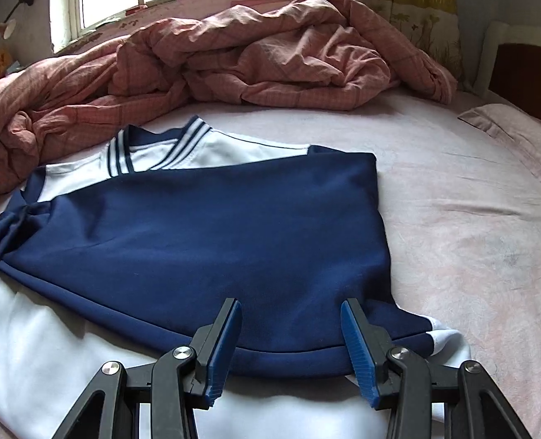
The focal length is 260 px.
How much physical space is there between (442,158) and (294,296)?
1.084 feet

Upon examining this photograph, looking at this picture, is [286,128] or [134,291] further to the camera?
[286,128]

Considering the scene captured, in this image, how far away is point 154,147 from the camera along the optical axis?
0.346 metres

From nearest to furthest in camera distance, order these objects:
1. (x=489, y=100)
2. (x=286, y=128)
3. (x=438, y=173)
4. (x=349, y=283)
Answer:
1. (x=349, y=283)
2. (x=438, y=173)
3. (x=286, y=128)
4. (x=489, y=100)

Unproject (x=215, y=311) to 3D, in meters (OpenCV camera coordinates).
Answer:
(-0.034, 0.055, 0.143)

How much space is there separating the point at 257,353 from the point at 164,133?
37.3 centimetres

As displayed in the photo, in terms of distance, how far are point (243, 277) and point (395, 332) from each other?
3.94 inches

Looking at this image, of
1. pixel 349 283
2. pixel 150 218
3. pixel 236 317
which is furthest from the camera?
pixel 150 218

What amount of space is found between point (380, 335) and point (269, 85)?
468 mm

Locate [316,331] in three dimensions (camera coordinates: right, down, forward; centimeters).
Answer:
(2.4, 6.0, 12.4)

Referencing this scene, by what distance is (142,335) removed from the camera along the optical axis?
0.126 m

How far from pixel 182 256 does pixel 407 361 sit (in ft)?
0.522

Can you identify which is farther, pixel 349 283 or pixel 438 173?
pixel 438 173

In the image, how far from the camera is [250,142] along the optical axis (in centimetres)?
32.2

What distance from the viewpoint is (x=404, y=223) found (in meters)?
0.221

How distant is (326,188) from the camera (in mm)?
235

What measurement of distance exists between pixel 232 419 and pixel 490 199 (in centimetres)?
37.7

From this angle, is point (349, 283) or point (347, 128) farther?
point (347, 128)

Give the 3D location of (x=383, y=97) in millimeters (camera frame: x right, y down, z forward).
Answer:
(265, -301, 520)

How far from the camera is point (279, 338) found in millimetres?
128

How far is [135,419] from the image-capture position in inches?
2.19

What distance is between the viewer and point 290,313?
140 millimetres

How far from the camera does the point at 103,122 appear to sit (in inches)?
15.61
